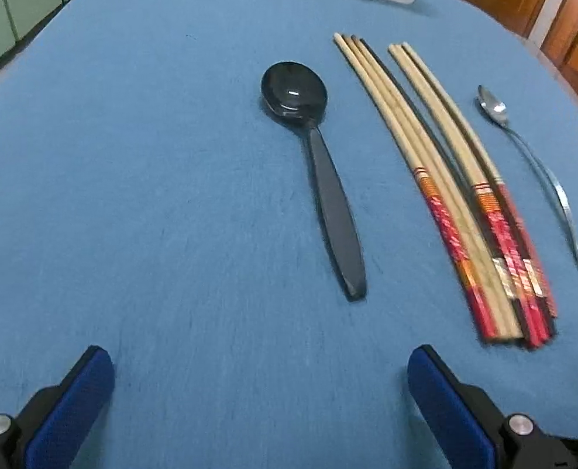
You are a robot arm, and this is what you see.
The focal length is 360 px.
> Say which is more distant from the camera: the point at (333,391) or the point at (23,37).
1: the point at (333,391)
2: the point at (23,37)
2
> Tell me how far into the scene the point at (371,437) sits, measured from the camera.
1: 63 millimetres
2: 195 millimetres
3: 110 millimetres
3
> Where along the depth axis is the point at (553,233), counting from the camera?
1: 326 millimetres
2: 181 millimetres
2
